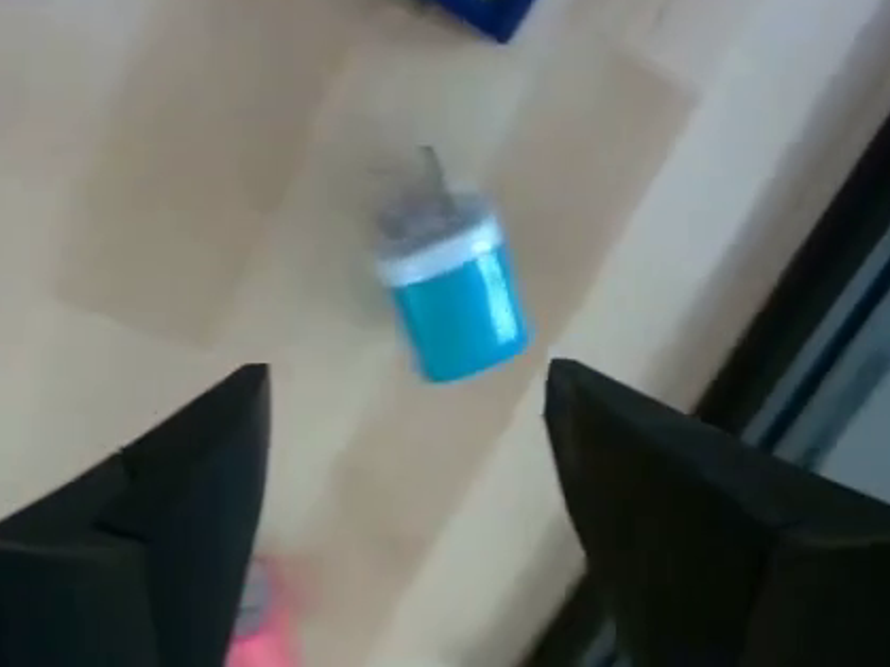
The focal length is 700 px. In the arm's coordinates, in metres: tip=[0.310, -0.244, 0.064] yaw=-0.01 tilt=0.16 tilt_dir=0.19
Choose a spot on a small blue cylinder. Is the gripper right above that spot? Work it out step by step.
Small blue cylinder: pixel (451, 302)
Where the gripper would land: (348, 253)
Error right in the picture ≈ 0.020 m
Error up in the picture ≈ -0.004 m
Picture right, in the arm's axes = (cos(yaw), sin(yaw)) = (cos(-0.01), sin(-0.01)) = (1.000, -0.010)
Picture up, in the arm's axes = (-sin(yaw), cos(yaw)) = (0.010, 1.000)
Move = error right * picture right + error up * picture up = 0.020 * (1.000, -0.010) + (-0.004) * (0.010, 1.000) = (0.020, -0.004) m
Target = tip + move = (0.310, -0.244) + (0.020, -0.004) = (0.330, -0.248) m
Length of the move = sqrt(0.020^2 + (-0.004)^2) = 0.02040 m
Lined up (within 0.02 m)? 0.02040 >= 0.02, so no
